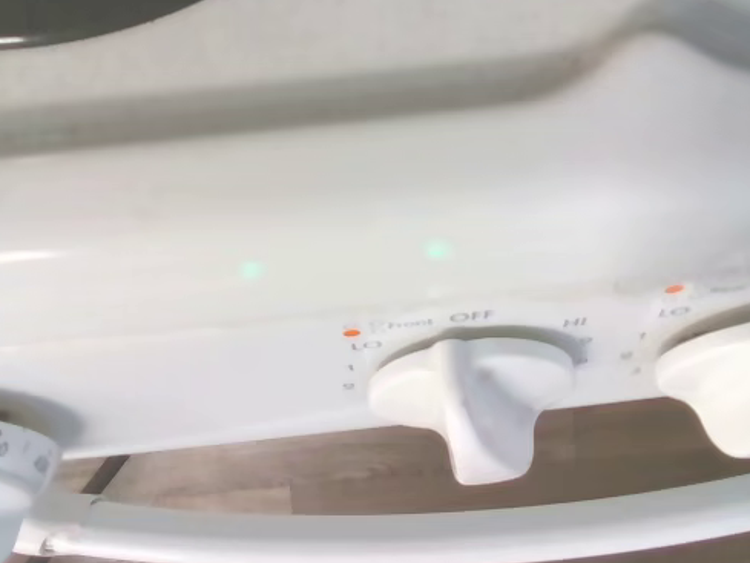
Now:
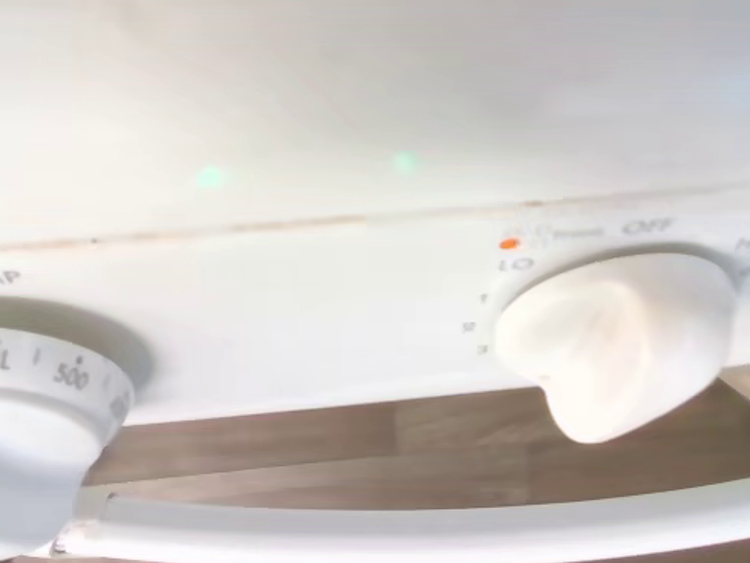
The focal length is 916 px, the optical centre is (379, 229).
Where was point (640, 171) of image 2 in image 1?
[441, 283]
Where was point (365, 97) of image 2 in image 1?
[183, 244]
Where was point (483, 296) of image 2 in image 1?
[350, 366]
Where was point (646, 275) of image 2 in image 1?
[476, 355]
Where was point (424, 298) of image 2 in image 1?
[296, 370]
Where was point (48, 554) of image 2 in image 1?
[40, 553]
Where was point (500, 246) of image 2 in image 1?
[344, 334]
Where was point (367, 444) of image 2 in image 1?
hidden
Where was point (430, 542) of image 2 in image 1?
[368, 545]
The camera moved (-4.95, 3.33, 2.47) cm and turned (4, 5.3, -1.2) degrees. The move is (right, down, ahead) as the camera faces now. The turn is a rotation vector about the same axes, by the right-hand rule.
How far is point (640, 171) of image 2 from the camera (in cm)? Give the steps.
In image 1: (441, 283)
Lens distortion: small
With the camera's turn undone = (441, 283) rotated by (-4, -5.3, 1.2) degrees = (354, 348)
Disparity in x = 354 - 640 = -286 px
Pixels from centre = 354 - 379 = -25 px
Depth = (focal length · move right - pixels from centre · move ahead) / disparity = (916 · (-4.95) - (-25) · 2.47) / (-286) = (-4534.2 - (-61.75)) / (-286) = -4472.45 / (-286) = 15.6 cm
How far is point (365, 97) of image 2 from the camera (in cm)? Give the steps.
In image 1: (183, 244)
Lens distortion: small
With the camera's turn undone = (183, 244) rotated by (-4, -5.3, 1.2) degrees = (90, 304)
Disparity in x = 90 - 365 = -275 px
Pixels from centre = 90 - 379 = -289 px
Depth = (focal length · move right - pixels from centre · move ahead) / disparity = (916 · (-4.95) - (-289) · 2.47) / (-275) = (-4534.2 - (-713.83)) / (-275) = -3820.37 / (-275) = 13.9 cm
